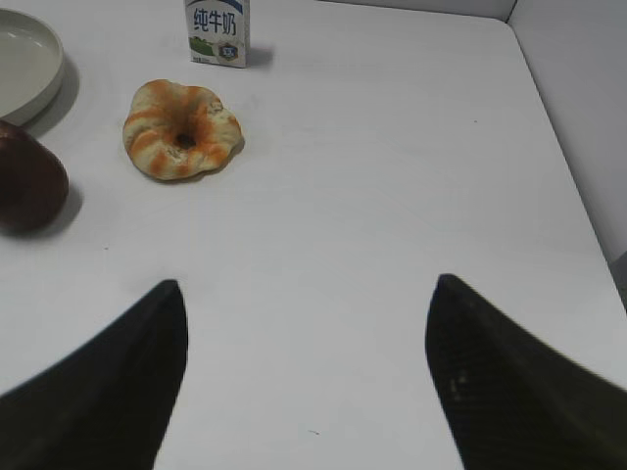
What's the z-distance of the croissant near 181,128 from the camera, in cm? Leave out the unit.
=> 41.9
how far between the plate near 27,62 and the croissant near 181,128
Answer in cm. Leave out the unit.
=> 19.2
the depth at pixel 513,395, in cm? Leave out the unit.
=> 7.8
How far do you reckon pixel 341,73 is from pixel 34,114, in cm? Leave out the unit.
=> 29.3
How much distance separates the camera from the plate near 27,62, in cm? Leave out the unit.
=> 47.7
